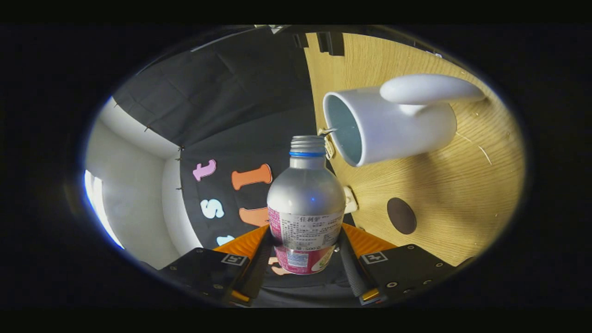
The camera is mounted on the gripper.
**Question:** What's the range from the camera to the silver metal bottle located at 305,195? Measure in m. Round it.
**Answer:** Roughly 0.10 m from the viewpoint.

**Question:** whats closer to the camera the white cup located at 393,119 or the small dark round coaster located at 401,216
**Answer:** The closer one is the white cup.

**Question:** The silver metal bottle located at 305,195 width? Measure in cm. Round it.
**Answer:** 6 cm, roughly.

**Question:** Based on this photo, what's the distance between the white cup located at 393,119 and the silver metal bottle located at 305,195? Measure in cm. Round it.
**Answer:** Around 8 cm.

